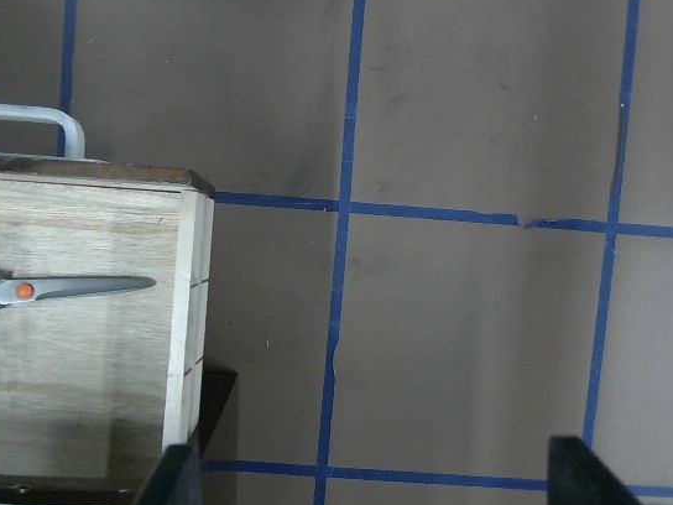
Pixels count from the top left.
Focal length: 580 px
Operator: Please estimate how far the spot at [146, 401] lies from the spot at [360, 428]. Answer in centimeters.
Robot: Straight line: 21 cm.
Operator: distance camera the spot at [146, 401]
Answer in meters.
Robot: Around 0.38 m.
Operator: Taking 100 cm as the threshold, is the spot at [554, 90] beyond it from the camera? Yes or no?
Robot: No.
